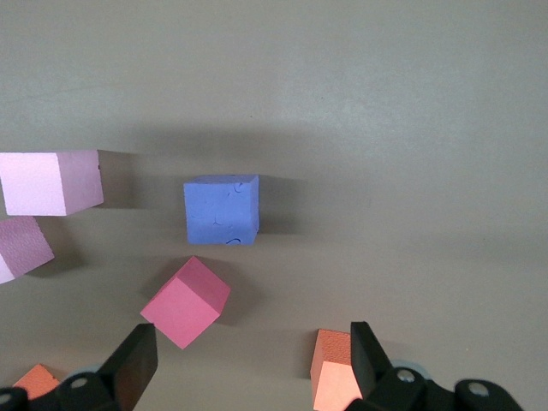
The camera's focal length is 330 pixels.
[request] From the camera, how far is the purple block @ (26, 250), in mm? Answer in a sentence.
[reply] The purple block @ (26, 250) is at a depth of 355 mm.
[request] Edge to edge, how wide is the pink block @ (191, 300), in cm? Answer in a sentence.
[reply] Edge to edge, the pink block @ (191, 300) spans 8.0 cm.
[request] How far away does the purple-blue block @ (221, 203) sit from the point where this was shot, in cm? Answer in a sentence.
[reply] From the viewpoint of this photo, the purple-blue block @ (221, 203) is 30.5 cm away.
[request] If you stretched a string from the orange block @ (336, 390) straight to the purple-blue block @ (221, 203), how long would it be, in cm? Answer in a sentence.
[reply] The distance of the orange block @ (336, 390) from the purple-blue block @ (221, 203) is about 22.8 cm.
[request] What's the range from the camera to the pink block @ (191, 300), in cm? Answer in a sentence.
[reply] In camera coordinates, the pink block @ (191, 300) has a depth of 32.9 cm.
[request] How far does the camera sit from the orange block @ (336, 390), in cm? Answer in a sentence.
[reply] The orange block @ (336, 390) lies at roughly 34.4 cm from the camera.
